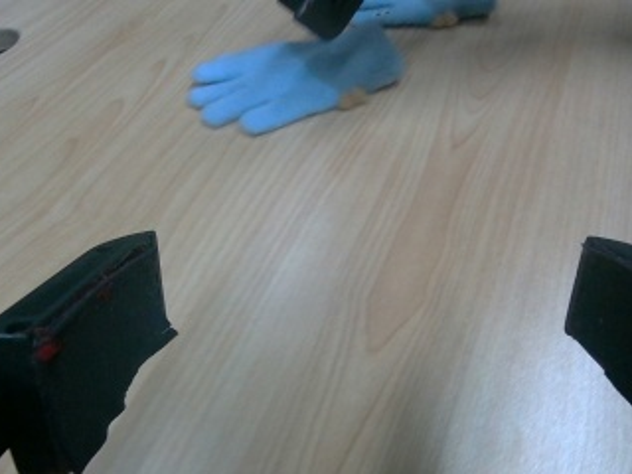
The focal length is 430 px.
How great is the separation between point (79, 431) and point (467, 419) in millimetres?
135

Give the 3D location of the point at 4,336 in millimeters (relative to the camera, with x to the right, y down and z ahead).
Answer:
(-39, 12, 54)

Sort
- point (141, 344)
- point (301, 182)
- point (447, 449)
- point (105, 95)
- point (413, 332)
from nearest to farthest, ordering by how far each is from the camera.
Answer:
point (141, 344)
point (447, 449)
point (413, 332)
point (301, 182)
point (105, 95)

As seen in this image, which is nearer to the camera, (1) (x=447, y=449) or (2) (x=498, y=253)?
(1) (x=447, y=449)

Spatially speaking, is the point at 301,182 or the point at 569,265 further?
the point at 301,182

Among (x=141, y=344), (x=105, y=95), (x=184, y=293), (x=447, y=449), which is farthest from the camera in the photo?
(x=105, y=95)

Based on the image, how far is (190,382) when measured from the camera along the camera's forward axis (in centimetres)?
17.4

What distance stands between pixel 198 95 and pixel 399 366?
0.212 m

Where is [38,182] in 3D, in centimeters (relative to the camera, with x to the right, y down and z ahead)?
(-16.3, -3.2, 25.4)

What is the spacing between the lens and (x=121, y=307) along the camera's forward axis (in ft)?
0.228

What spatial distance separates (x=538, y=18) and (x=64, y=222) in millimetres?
342

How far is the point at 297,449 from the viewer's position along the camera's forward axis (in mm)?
155

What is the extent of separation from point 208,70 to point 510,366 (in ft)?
0.816

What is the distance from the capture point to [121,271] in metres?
0.071

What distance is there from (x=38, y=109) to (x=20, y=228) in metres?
0.110

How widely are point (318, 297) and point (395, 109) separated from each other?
0.135 m

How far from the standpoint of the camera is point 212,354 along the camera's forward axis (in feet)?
0.592

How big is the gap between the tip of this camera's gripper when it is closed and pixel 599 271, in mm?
53

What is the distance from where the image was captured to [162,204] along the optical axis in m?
0.234

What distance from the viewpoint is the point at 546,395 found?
0.157 metres

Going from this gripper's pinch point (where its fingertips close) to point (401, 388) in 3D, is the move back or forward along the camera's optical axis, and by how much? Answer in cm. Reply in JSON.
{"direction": "forward", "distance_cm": 5.1}

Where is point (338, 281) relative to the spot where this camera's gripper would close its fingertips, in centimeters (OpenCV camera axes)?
(-0.2, 1.3, 8.2)

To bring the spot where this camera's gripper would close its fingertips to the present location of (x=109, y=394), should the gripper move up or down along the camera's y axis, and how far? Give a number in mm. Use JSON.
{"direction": "down", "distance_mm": 17}

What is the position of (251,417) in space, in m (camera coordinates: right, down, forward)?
(-0.024, 0.069, 0.164)

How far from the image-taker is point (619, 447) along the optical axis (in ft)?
0.476

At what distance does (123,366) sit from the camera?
0.232 feet

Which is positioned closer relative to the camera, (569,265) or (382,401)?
(382,401)
